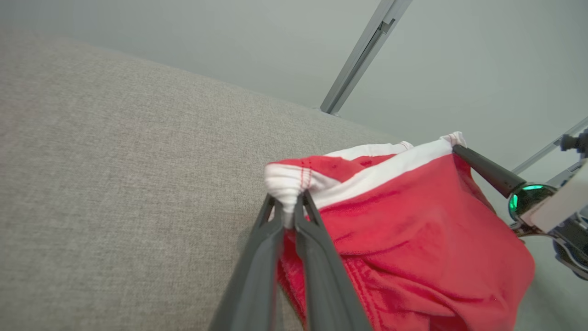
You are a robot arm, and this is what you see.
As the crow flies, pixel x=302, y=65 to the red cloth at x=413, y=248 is 518 mm.
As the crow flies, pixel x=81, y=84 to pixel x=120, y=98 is 31 mm.
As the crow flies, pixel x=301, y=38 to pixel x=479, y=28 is 463 mm.
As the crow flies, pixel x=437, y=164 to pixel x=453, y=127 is 676 mm.
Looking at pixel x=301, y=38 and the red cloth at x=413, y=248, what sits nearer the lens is the red cloth at x=413, y=248.
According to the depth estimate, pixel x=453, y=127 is 788 mm from the camera.
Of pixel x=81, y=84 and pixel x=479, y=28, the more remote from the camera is pixel x=479, y=28.
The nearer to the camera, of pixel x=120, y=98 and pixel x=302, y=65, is pixel x=120, y=98.
